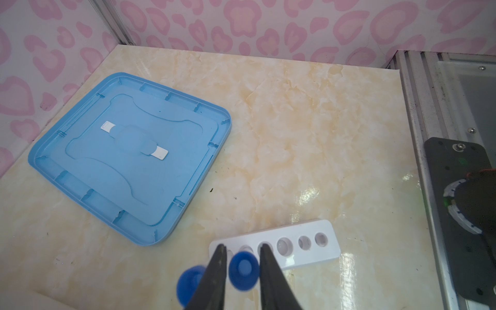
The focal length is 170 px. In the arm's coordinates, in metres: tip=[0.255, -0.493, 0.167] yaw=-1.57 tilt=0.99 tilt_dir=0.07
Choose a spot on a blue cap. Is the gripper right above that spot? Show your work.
Blue cap: pixel (243, 266)
Where the gripper would land: (239, 254)
Gap right in the picture ~ 0.002 m
Gap up in the picture ~ -0.005 m
Picture right, in the arm's axes = (cos(yaw), sin(yaw)) = (cos(-1.57), sin(-1.57)) = (0.001, -1.000)
Picture up, in the arm's axes = (-sin(yaw), cos(yaw)) = (1.000, 0.001)
Move = gap right * picture right + gap up * picture up = 0.002 * (0.001, -1.000) + (-0.005) * (1.000, 0.001) = (-0.005, -0.002) m
New position = tip + move = (0.255, -0.493) + (-0.005, -0.002) = (0.250, -0.495) m
Length of the move = sqrt((-0.005)**2 + (-0.002)**2) = 0.005 m
Lined up (within 0.02 m)? 0.005 < 0.02, so yes
